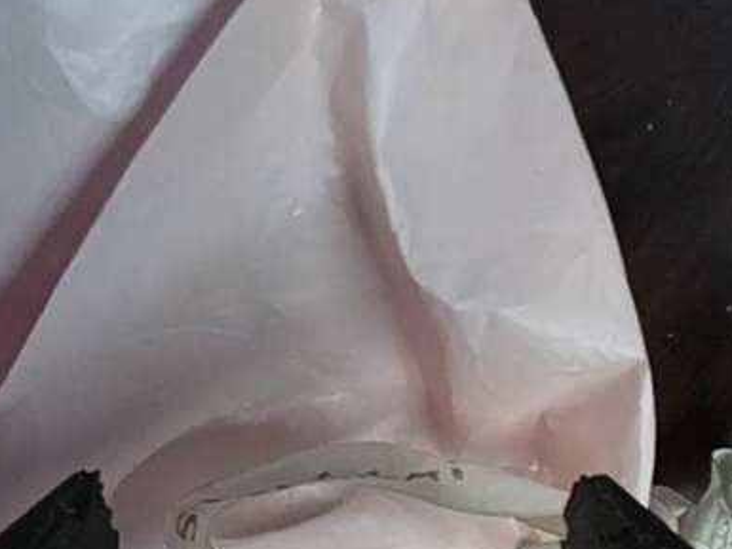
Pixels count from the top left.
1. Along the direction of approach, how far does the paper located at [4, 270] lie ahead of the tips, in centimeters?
3.7 cm
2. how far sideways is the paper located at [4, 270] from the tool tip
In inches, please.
2.7 in to the left
